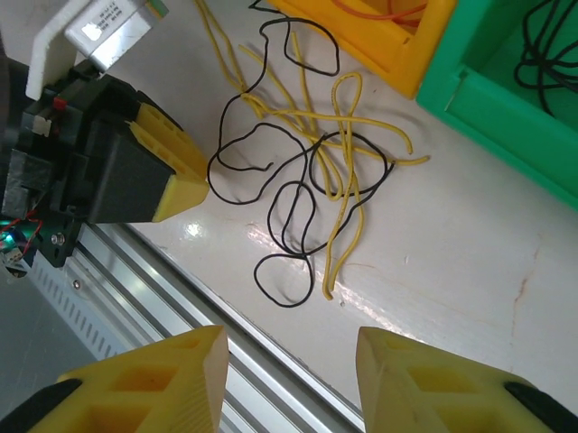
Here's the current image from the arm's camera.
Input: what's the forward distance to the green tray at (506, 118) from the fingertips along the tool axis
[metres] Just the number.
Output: 0.079
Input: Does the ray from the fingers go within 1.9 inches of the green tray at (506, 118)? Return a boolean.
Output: False
